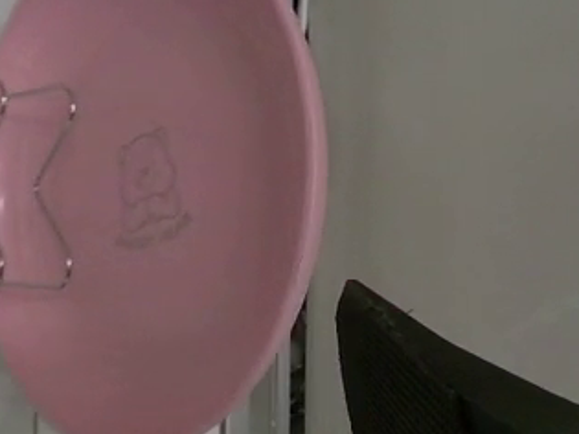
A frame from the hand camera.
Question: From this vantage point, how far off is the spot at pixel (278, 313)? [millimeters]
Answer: Looks like 203 mm.

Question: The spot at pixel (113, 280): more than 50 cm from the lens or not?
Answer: No.

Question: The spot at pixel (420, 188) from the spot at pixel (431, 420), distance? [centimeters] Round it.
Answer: Roughly 36 cm in a straight line.

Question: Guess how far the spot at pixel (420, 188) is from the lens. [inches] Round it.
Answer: 18 in.

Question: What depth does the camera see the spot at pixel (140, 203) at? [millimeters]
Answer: It's 273 mm away.

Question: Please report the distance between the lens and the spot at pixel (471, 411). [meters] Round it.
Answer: Close to 0.09 m.

